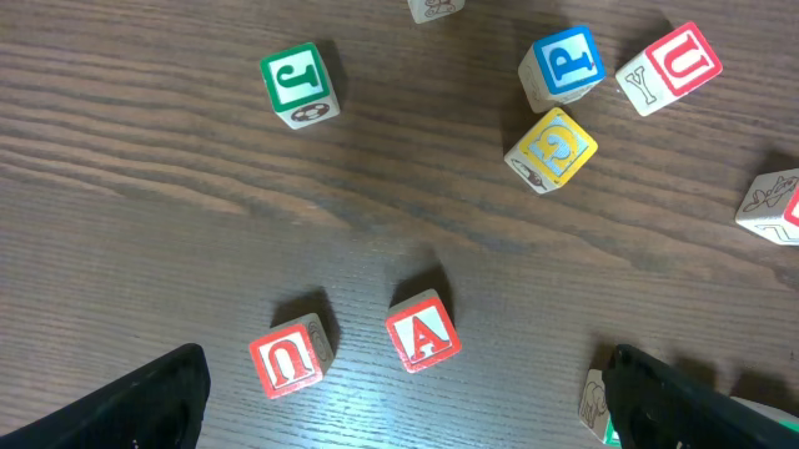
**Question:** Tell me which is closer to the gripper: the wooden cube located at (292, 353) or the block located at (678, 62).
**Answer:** the wooden cube

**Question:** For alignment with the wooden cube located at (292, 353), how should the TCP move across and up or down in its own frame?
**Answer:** 0.053 m to the left / 0.073 m down

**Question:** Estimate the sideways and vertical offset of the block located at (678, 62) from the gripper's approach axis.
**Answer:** 0.139 m to the right / 0.057 m up

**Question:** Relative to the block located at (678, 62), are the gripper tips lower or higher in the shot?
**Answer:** lower

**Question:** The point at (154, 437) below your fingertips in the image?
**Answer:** yes

